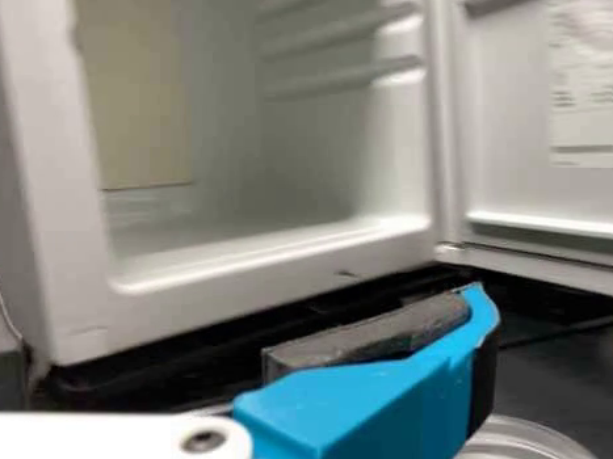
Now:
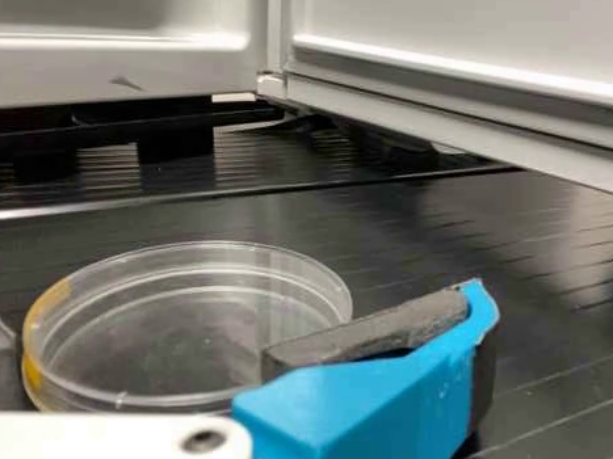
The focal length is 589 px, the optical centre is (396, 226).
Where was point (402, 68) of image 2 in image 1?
[575, 235]
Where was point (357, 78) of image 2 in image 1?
[533, 244]
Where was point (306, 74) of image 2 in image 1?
[481, 243]
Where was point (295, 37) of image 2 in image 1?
[469, 214]
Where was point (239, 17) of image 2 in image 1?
[418, 202]
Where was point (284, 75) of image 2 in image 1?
[461, 245]
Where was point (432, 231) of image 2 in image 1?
out of view
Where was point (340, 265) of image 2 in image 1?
[559, 424]
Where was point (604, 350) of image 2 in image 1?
out of view
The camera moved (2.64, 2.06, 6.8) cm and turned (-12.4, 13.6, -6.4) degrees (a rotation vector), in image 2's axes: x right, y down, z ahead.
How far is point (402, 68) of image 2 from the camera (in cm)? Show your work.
Match in image 1: (575, 235)
Lens distortion: small
Corrected for the turn = (575, 235) rotated by (12.4, -13.6, 6.4) degrees = (437, 120)
Disparity in y = 120 - 68 = 52 px
Pixels from centre = 120 - 226 = -106 px
Depth = (focal length * move down - pixels from centre * move ahead) / disparity = (589 * 2.06 - (-106) * 6.8) / 52 = (1213.34 - (-720.8)) / 52 = 1934.14 / 52 = 37.2 cm
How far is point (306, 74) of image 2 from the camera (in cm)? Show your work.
Match in image 1: (481, 243)
Lens distortion: small
Corrected for the turn = (481, 243) rotated by (12.4, -13.6, 6.4) degrees = (345, 116)
Disparity in y = 116 - 74 = 42 px
Pixels from centre = 116 - 226 = -110 px
Depth = (focal length * move down - pixels from centre * move ahead) / disparity = (589 * 2.06 - (-110) * 6.8) / 42 = (1213.34 - (-748)) / 42 = 1961.34 / 42 = 46.7 cm
